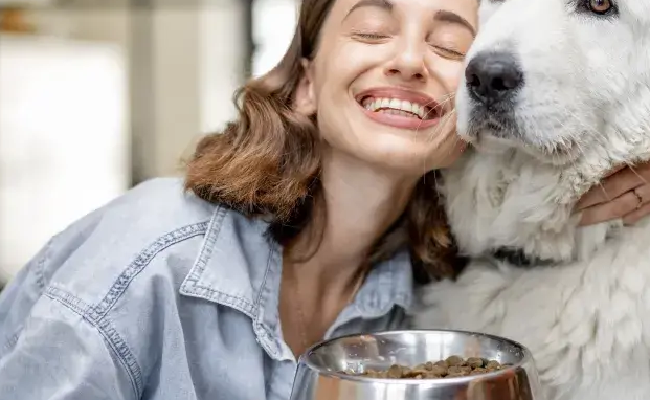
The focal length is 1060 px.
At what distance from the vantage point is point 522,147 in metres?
1.44

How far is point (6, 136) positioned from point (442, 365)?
5.16 m

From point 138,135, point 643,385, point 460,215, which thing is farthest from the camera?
point 138,135

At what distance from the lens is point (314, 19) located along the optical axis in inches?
71.3

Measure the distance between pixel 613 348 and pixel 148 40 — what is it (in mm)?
4885

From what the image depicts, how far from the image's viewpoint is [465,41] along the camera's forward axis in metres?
1.62

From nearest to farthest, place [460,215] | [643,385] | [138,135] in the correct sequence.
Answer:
[643,385] < [460,215] < [138,135]

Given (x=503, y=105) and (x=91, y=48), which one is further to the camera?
(x=91, y=48)

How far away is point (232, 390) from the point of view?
5.11 ft

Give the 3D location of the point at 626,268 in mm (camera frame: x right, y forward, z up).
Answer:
(427, 1468, -97)

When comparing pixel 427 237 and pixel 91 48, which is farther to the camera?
pixel 91 48

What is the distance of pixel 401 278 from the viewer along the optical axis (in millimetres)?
1706

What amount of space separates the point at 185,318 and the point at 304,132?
0.37 m

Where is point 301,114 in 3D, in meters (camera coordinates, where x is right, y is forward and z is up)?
(-0.04, 1.74, 0.14)

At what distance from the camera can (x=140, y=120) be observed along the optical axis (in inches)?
237

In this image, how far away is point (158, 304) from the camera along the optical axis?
149cm

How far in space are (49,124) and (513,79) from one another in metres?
5.13

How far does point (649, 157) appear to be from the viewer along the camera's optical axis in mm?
1489

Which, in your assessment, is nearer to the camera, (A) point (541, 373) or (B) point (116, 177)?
(A) point (541, 373)

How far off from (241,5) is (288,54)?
4.16 metres

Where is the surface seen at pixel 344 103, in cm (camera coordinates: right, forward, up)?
(3, 157, 14)

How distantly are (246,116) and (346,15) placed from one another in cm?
24

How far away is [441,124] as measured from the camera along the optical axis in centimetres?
152
